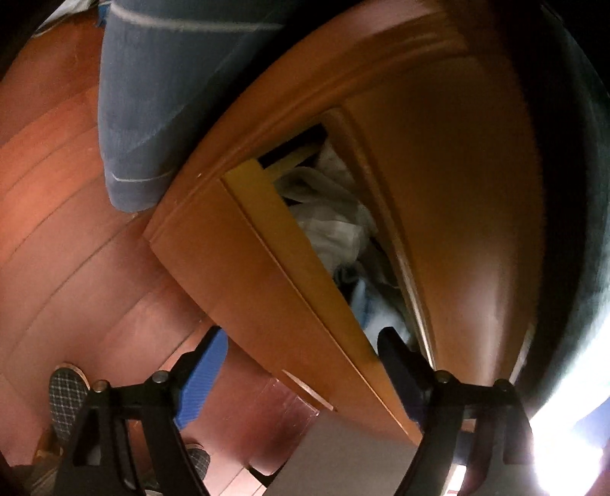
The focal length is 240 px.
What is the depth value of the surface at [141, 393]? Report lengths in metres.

~0.062 m.

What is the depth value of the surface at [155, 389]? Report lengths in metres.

~0.066 m.

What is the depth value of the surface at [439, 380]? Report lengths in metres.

~0.073 m.

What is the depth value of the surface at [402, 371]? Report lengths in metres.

~0.090 m.

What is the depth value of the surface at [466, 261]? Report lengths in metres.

~0.092 m.

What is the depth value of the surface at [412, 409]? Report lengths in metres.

~0.074 m.

